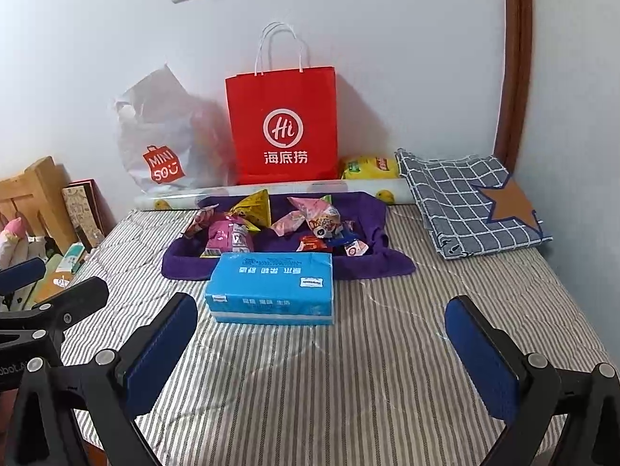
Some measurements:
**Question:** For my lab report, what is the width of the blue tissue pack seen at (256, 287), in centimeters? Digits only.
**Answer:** 9.3

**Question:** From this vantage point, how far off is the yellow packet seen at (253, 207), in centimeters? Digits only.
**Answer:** 50.7

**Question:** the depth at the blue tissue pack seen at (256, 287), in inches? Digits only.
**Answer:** 13.1

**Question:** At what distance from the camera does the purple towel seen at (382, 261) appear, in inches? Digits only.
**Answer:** 16.2

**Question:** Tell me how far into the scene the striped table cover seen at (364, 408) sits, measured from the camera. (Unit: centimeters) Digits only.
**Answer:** 25.0

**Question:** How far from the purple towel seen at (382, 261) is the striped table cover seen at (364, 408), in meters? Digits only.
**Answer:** 0.213

